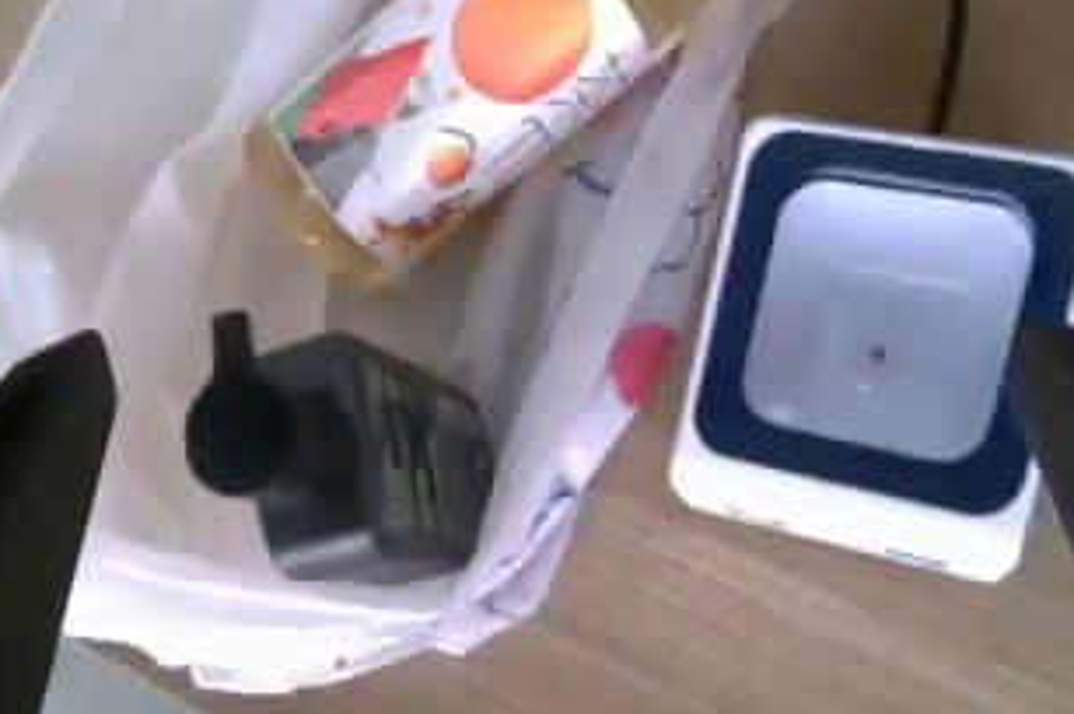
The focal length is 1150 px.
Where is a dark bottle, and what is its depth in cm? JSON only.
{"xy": [355, 453], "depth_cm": 28.9}
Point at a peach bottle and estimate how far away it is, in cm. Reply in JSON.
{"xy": [467, 82], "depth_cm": 34.1}
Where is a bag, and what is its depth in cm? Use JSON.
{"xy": [64, 215], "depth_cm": 38.1}
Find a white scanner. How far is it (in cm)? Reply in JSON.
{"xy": [883, 341], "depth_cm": 29.3}
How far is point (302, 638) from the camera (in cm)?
34.0
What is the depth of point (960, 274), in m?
0.286
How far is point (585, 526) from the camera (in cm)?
37.5
